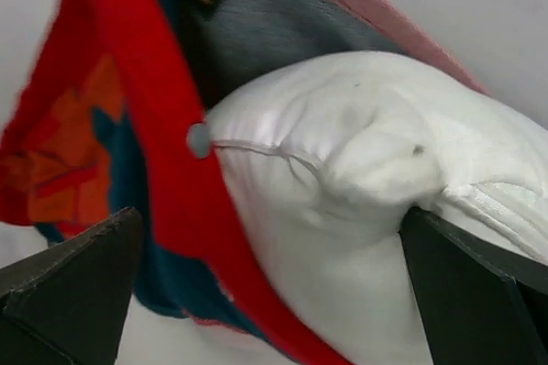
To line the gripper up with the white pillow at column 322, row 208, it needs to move 0.016 m right.
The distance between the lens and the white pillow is 0.136 m.
